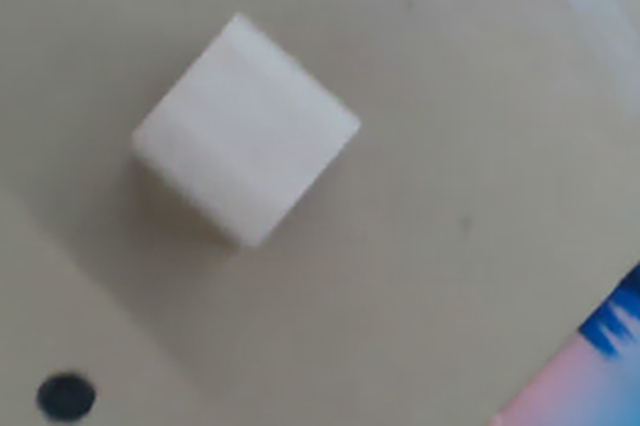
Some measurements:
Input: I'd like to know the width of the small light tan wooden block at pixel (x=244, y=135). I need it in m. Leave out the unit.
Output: 0.060
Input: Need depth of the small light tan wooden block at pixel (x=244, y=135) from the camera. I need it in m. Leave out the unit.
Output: 0.393
